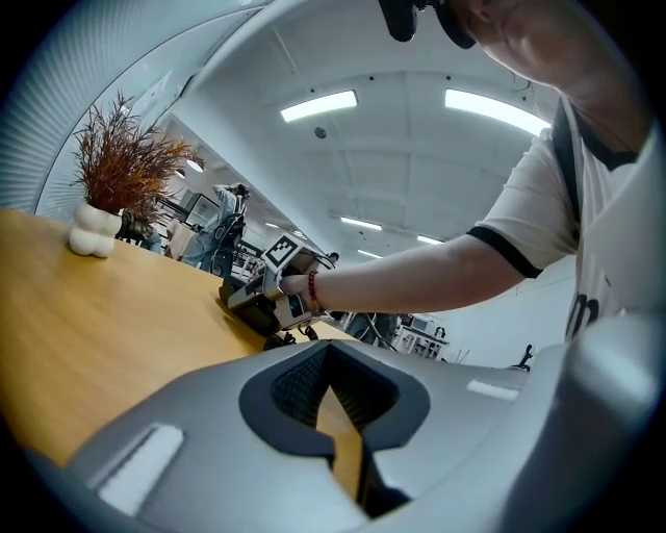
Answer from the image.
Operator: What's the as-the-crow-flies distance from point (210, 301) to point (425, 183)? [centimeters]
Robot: Looks like 396.4 cm.
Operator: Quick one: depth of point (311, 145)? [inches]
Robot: 123.6 in, roughly.
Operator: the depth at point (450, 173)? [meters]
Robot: I'd estimate 2.349 m.
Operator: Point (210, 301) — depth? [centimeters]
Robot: Maybe 29.3 cm.
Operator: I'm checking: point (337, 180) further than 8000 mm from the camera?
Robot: nope
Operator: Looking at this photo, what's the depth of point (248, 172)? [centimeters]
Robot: Approximately 265.7 cm.
